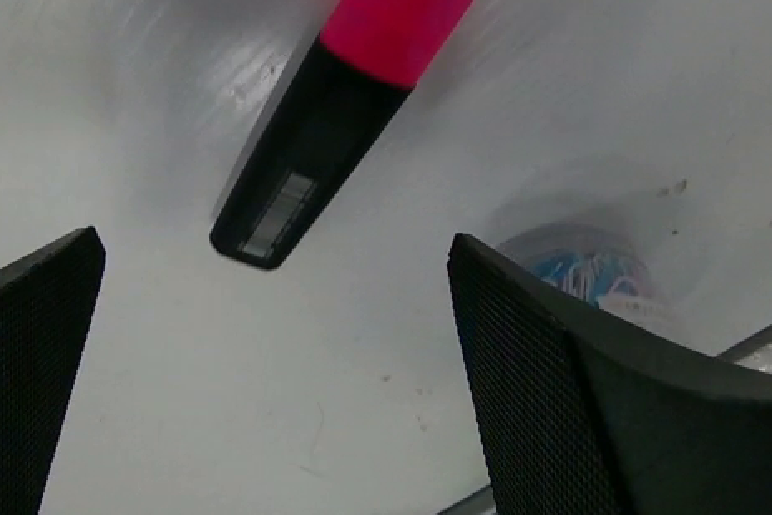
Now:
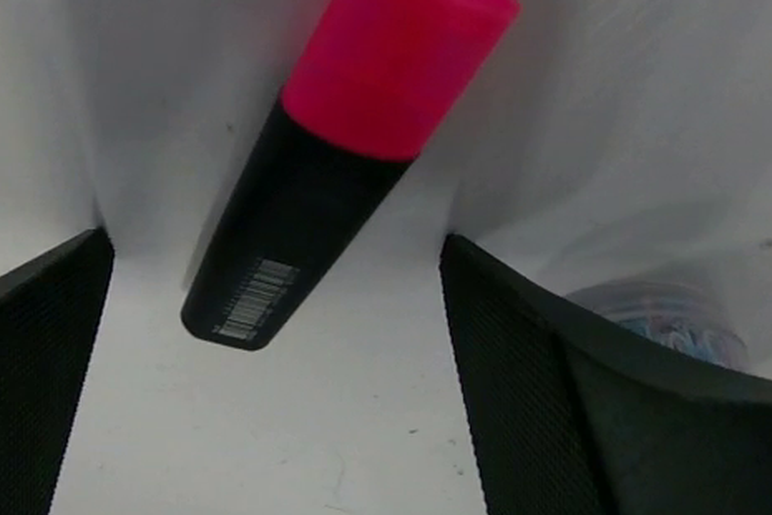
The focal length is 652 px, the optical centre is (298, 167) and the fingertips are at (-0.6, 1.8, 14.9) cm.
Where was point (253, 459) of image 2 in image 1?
[244, 405]
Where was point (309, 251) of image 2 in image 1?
[329, 165]
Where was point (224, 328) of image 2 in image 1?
[248, 244]
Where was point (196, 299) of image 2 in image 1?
[228, 217]
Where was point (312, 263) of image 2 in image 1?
[328, 179]
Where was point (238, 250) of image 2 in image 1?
[272, 165]
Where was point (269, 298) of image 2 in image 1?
[290, 213]
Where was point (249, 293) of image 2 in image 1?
[275, 207]
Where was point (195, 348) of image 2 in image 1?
[218, 266]
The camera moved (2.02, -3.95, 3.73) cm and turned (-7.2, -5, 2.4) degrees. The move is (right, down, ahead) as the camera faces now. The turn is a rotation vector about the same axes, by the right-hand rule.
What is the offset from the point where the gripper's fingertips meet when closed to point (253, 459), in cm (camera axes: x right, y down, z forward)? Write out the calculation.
Match in image 1: (244, 405)
Lens distortion: small
Corrected for the turn = (244, 405) rotated by (7.2, 5, -2.4) degrees = (310, 316)
Parallax in y = 316 - 459 = -143 px
Pixels from centre = 316 - 167 = 149 px
Depth = (focal length × move down - pixels from centre × move ahead) / parallax = (652 × (-3.95) - 149 × 3.73) / (-143) = (-2575.4 - 555.77) / (-143) = -3131.17 / (-143) = 21.9 cm
Right of the camera = (x - centre x) × depth / focal length = (253 - 298) × 21.9 / 652 = -1.5 cm
Down from the camera = (y - centre y) × depth / focal length = (459 - 167) × 21.9 / 652 = 9.8 cm
From the fingertips = (right, down, depth) - fingertips = (-1.5, 9.8, 21.9) - (-0.6, 1.8, 14.9) = (-0.9, 8.0, 7.0) cm
Is that point where the fingertips would close? no
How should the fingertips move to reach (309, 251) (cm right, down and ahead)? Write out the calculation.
Match in image 1: (329, 165)
Lens distortion: small
Corrected for the turn = (329, 165) rotated by (7.2, 5, -2.4) degrees = (385, 80)
Parallax in y = 80 - 251 = -171 px
Pixels from centre = 80 - 167 = -87 px
Depth = (focal length × move down - pixels from centre × move ahead) / parallax = (652 × (-3.95) - (-87) × 3.73) / (-171) = (-2575.4 - (-324.51)) / (-171) = -2250.89 / (-171) = 13.2 cm
Right of the camera = (x - centre x) × depth / focal length = (309 - 298) × 13.2 / 652 = 0.2 cm
Down from the camera = (y - centre y) × depth / focal length = (251 - 167) × 13.2 / 652 = 1.7 cm
From the fingertips = (right, down, depth) - fingertips = (0.2, 1.7, 13.2) - (-0.6, 1.8, 14.9) = (0.8, -0.1, -1.7) cm
Is that point where the fingertips would close? maybe
